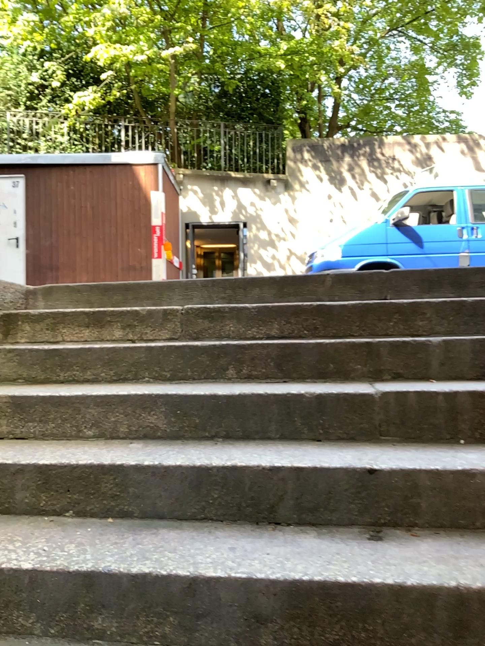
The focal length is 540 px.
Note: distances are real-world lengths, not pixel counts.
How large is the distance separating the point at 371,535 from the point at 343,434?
0.42m

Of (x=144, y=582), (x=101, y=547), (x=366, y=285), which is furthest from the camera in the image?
(x=366, y=285)

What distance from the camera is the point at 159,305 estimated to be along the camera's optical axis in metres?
2.68

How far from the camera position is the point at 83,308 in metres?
2.69

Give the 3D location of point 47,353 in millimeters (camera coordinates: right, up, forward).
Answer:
(-856, -141, 2373)

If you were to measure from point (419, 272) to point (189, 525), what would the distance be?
5.70 feet

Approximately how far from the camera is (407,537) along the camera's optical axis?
142 centimetres

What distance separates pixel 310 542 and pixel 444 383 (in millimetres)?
796

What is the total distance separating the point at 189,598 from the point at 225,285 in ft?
5.93

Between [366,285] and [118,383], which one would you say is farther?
[366,285]

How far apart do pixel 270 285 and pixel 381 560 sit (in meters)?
1.76

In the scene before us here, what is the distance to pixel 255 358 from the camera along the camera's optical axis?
223cm

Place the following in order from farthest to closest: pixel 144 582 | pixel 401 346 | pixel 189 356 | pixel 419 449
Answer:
pixel 189 356
pixel 401 346
pixel 419 449
pixel 144 582

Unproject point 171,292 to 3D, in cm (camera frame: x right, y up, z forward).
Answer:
(-37, 15, 280)

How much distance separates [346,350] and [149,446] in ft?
2.85

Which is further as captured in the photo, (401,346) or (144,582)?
(401,346)

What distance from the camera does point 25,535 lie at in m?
1.47

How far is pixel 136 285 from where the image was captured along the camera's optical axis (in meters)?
2.87

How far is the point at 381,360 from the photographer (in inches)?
83.7

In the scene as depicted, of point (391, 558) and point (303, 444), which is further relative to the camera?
point (303, 444)

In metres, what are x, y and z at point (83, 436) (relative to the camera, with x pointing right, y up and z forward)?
(-0.57, -0.41, 1.94)

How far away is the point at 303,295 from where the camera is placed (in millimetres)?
2744

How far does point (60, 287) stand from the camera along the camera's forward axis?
2.90 metres
